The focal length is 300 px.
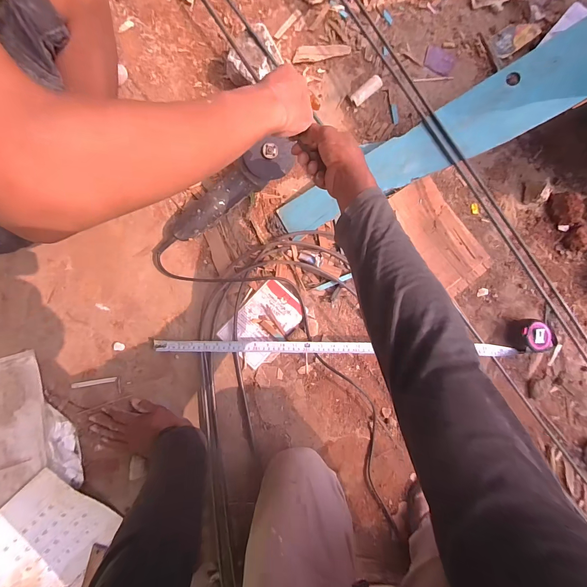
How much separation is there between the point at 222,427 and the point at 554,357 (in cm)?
73.1

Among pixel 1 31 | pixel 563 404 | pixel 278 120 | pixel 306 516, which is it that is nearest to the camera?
pixel 1 31

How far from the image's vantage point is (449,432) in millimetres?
232

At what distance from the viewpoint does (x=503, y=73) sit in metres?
0.557

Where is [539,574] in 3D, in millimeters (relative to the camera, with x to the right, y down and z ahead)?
(143, 164, 174)

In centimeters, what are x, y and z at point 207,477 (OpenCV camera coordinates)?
(-16.9, 36.1, 58.7)

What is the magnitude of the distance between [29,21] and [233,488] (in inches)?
27.90

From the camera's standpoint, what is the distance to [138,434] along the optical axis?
56.9cm

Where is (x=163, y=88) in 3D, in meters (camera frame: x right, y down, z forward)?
(-0.285, -0.449, 0.654)

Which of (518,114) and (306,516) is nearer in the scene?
(306,516)

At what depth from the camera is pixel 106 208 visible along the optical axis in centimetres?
21.5

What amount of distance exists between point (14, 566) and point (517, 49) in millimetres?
1478

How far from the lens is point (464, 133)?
57.8cm

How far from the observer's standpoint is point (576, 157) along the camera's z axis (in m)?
0.614

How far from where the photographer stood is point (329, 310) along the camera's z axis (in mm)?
654

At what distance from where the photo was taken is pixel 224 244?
64.3cm

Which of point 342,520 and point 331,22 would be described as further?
point 331,22

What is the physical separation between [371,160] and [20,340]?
2.554 feet

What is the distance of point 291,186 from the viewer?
65.8 centimetres

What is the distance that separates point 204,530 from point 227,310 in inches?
16.62

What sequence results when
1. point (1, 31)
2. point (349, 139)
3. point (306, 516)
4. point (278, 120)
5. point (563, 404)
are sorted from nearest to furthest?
point (1, 31)
point (278, 120)
point (349, 139)
point (306, 516)
point (563, 404)

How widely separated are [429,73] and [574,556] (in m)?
0.825
